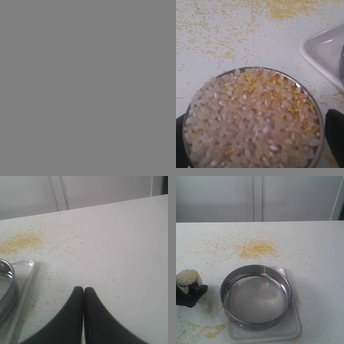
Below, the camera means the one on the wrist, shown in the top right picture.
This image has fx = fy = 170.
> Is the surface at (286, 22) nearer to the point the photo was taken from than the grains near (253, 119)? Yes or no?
no
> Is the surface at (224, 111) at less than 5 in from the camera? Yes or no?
yes
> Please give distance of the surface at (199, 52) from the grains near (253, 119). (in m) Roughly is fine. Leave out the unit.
0.17
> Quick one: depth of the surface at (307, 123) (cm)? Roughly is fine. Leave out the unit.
8
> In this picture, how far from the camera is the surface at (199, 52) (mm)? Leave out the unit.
223
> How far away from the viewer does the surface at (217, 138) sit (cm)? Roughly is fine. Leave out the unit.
8
